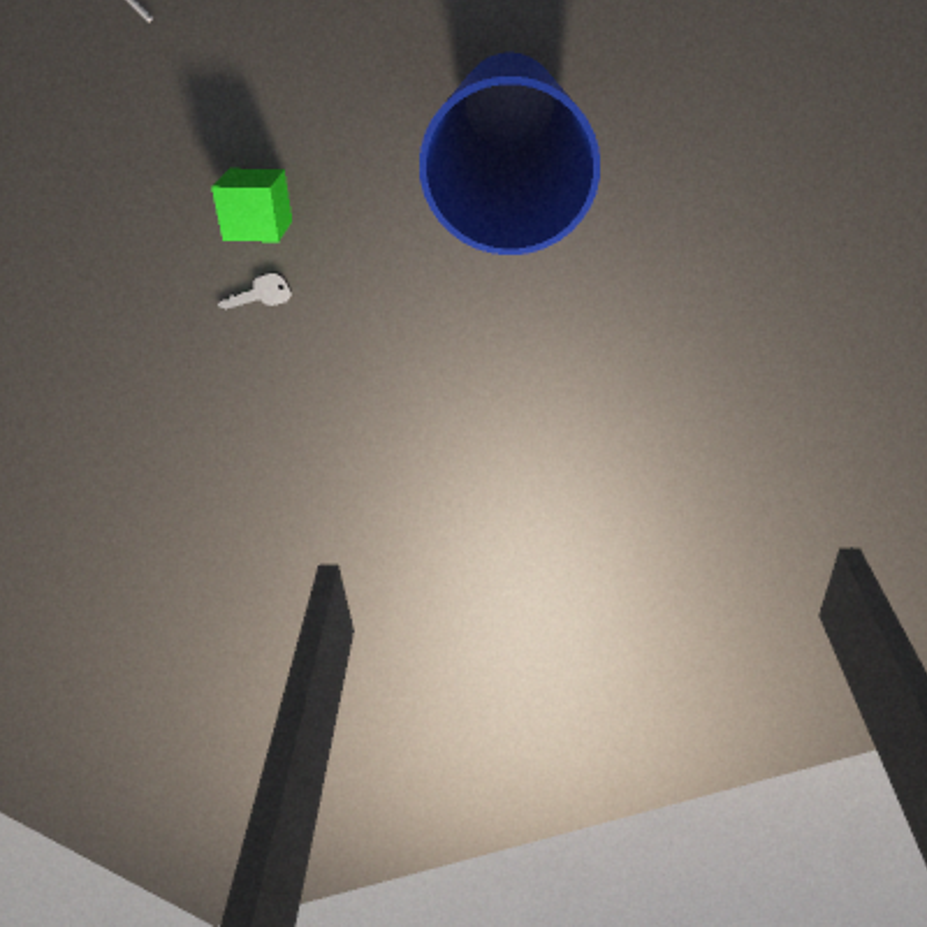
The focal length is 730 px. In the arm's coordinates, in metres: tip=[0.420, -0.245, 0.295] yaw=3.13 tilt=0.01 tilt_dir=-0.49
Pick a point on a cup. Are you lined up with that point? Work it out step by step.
Cup: pixel (511, 158)
Spot straight below the gripper: (533, 106)
Gap right in the picture ≈ -0.014 m
Gap up in the picture ≈ -0.024 m
Picture right, in the arm's axes = (cos(yaw), sin(yaw)) = (cos(3.13), sin(3.13)) = (-1.000, 0.012)
Picture up, in the arm's axes = (-sin(yaw), cos(yaw)) = (-0.012, -1.000)
Move = gap right × picture right + gap up × picture up = -0.014 × (-1.000, 0.012) + (-0.024) × (-0.012, -1.000) = (0.014, 0.024) m
New position = tip + move = (0.420, -0.245) + (0.014, 0.024) = (0.434, -0.221) m
Distance to move = √(0.014² + 0.024²) = 0.028 m
Lined up (within 0.02 m)? 0.028 ≥ 0.02, so no
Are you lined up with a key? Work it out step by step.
Key: pixel (263, 290)
Spot straight below the gripper: (533, 106)
Gap right in the picture ≈ -0.171 m
Gap up in the picture ≈ -0.107 m
Picture right, in the arm's axes = (cos(yaw), sin(yaw)) = (cos(3.13), sin(3.13)) = (-1.000, 0.012)
Picture up, in the arm's axes = (-sin(yaw), cos(yaw)) = (-0.012, -1.000)
Move = gap right × picture right + gap up × picture up = -0.171 × (-1.000, 0.012) + (-0.107) × (-0.012, -1.000) = (0.172, 0.105) m
New position = tip + move = (0.420, -0.245) + (0.172, 0.105) = (0.592, -0.140) m
Distance to move = √(0.172² + 0.105²) = 0.202 m
Lined up (within 0.02 m)? 0.202 ≥ 0.02, so no
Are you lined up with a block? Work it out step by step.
Block: pixel (253, 205)
Spot straight below the gripper: (533, 106)
Gap right in the picture ≈ -0.154 m
Gap up in the picture ≈ -0.041 m
Picture right, in the arm's axes = (cos(yaw), sin(yaw)) = (cos(3.13), sin(3.13)) = (-1.000, 0.012)
Picture up, in the arm's axes = (-sin(yaw), cos(yaw)) = (-0.012, -1.000)
Move = gap right × picture right + gap up × picture up = -0.154 × (-1.000, 0.012) + (-0.041) × (-0.012, -1.000) = (0.154, 0.039) m
New position = tip + move = (0.420, -0.245) + (0.154, 0.039) = (0.574, -0.206) m
Distance to move = √(0.154² + 0.039²) = 0.159 m
Lined up (within 0.02 m)? 0.159 ≥ 0.02, so no
